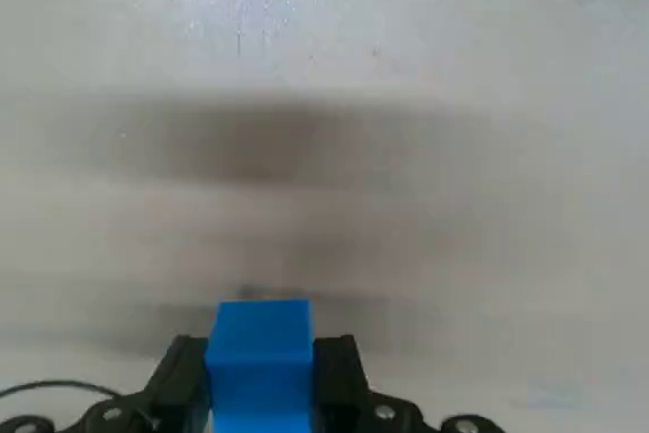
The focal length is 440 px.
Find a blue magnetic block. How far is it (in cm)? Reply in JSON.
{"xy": [259, 369], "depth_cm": 12.3}
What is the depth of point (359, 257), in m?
0.185
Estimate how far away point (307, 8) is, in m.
0.155
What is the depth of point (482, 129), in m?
0.169
